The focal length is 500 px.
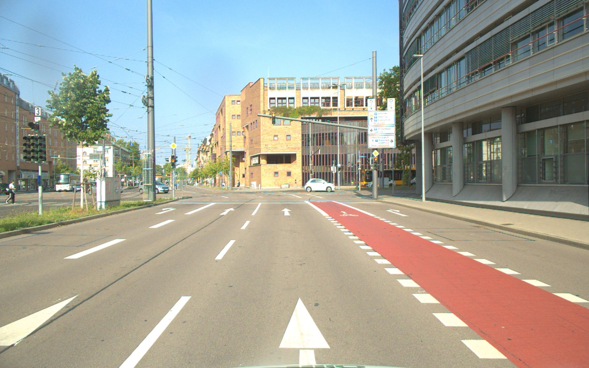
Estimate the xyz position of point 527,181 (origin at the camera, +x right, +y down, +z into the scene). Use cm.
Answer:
(987, 0, 2140)

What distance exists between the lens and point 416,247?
11.6 m

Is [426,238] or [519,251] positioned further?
[426,238]

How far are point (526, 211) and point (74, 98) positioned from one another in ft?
60.8

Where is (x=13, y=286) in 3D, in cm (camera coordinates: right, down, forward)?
(-398, 141, 689)

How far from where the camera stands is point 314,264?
9245 millimetres

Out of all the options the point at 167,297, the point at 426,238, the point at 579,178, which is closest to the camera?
the point at 167,297

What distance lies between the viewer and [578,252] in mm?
10878

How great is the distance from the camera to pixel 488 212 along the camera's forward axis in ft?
66.9

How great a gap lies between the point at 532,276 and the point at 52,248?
31.2 feet

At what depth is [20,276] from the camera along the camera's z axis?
7834mm

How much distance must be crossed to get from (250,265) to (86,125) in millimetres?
14804

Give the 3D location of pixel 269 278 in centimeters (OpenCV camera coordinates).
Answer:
(-47, 147, 784)

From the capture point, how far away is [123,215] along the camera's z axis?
20.1 m

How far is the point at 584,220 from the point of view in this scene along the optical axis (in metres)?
16.2

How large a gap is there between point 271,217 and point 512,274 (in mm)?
12570

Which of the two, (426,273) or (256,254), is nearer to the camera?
(426,273)

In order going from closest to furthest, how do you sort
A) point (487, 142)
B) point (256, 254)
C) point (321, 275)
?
point (321, 275), point (256, 254), point (487, 142)

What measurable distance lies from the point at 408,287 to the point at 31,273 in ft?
19.7

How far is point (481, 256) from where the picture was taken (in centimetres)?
1016

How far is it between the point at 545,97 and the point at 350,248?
12.7m

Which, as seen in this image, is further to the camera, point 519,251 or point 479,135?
point 479,135

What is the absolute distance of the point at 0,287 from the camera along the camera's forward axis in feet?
22.9
